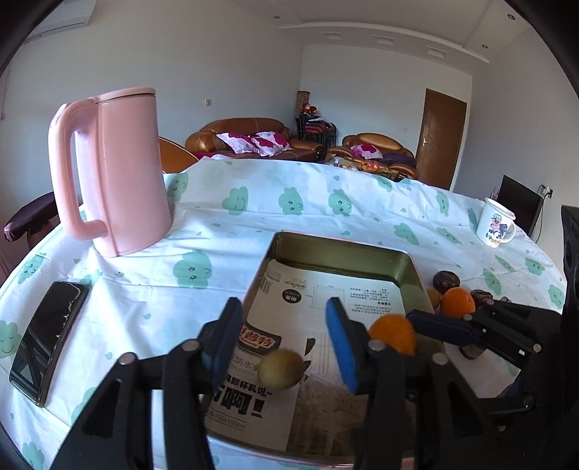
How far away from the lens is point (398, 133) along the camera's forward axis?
135.25 inches

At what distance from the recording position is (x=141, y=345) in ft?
0.464

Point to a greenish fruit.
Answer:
(281, 368)

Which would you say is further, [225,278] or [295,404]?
[225,278]

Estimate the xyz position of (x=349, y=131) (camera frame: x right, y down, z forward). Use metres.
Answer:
(1.339, -2.342, 3.889)

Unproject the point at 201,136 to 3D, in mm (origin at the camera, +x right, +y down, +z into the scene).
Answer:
(-947, -1291, 2213)

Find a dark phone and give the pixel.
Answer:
[50, 340]

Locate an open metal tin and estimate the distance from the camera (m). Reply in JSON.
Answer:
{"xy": [347, 253], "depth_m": 0.236}

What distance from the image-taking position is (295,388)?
0.447ft

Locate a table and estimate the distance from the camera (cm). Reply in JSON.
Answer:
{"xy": [274, 217], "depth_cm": 35.8}

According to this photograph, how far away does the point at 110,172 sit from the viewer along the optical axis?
191 mm

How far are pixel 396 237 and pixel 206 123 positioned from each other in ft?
9.462

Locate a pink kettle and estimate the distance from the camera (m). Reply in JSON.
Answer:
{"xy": [112, 173], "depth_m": 0.194}

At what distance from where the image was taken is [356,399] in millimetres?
128

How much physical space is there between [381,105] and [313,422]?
470.4 cm

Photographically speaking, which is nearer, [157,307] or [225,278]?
[157,307]

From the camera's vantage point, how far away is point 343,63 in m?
3.209

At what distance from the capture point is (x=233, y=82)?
2.479 meters

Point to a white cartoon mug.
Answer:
[494, 223]

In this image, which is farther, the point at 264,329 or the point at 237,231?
the point at 237,231

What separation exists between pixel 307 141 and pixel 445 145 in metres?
2.737

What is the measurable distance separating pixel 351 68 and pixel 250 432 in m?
5.031

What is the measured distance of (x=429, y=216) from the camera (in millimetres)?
421
